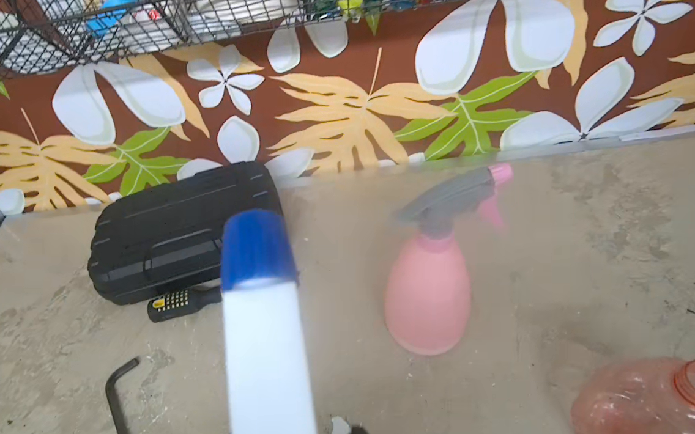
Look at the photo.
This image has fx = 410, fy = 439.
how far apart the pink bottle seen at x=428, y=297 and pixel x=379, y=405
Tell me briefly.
About 11.9 centimetres apart.
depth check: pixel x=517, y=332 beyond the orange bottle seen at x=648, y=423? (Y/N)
Y.
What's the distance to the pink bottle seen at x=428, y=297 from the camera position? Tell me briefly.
Close to 38.7 centimetres.
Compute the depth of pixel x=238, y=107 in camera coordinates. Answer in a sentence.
It's roughly 56.4 centimetres from the lens.
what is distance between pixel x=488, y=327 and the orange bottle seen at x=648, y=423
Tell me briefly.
Roughly 15.6 centimetres in a straight line.
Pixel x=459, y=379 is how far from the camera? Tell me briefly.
Close to 43.1 centimetres.
